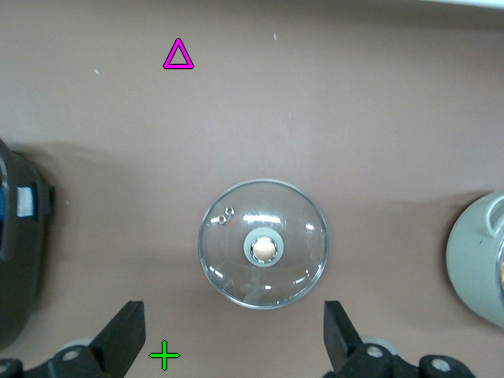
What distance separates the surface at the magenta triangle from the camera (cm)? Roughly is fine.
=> roughly 56 cm
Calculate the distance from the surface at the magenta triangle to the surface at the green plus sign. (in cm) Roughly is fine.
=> roughly 56 cm
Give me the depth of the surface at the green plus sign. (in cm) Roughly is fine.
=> roughly 57 cm
